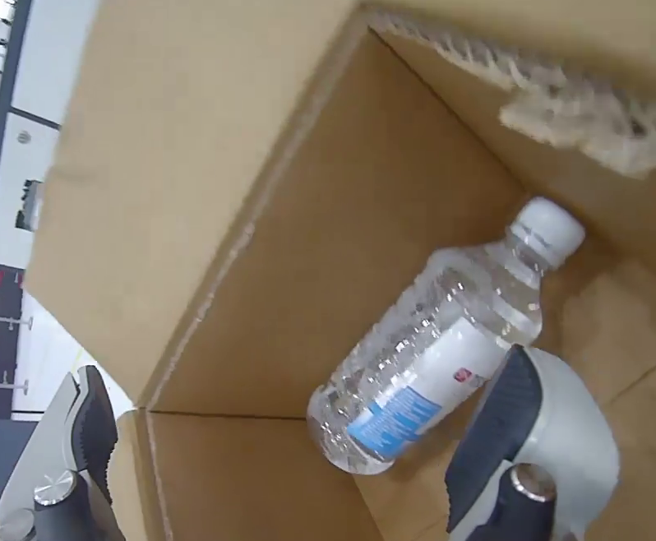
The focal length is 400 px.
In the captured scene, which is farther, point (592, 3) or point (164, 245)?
point (164, 245)

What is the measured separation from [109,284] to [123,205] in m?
0.05

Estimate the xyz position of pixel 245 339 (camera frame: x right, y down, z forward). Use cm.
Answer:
(-4.8, 4.2, 22.6)

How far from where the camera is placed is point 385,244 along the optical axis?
232mm

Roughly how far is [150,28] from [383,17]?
4.72 inches

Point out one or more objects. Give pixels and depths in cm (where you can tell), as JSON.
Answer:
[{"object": "water bottle", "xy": [434, 364]}, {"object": "box", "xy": [228, 134], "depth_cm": 18.5}]

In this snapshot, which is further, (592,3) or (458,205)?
(458,205)

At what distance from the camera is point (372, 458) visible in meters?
0.23

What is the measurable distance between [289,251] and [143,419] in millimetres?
130

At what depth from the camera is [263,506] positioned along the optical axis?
0.705 feet

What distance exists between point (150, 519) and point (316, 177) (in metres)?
0.18

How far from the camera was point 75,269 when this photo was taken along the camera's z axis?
0.24 metres

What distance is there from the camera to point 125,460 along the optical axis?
0.646 ft

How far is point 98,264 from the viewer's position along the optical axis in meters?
0.23

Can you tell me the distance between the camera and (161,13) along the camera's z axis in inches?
7.57

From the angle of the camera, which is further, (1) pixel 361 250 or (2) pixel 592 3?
(1) pixel 361 250

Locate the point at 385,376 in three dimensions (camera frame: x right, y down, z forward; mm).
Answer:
(32, 62, 223)

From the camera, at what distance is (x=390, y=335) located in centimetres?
23.2
